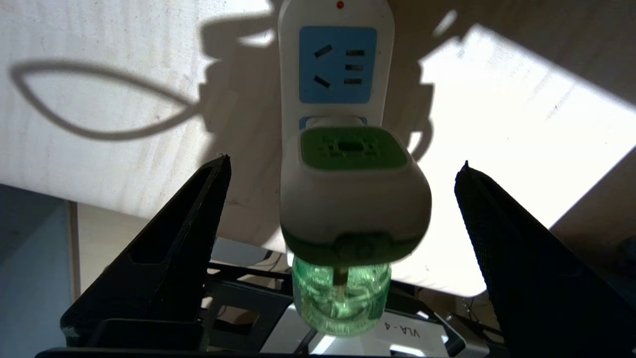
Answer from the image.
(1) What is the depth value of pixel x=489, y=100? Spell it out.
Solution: Nineteen centimetres
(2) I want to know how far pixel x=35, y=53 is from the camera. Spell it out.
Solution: Seventeen centimetres
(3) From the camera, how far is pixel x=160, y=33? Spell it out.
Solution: Seventeen centimetres
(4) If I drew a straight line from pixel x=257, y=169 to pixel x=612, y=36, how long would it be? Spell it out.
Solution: Twenty-two centimetres
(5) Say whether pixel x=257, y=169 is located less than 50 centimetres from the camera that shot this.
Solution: Yes
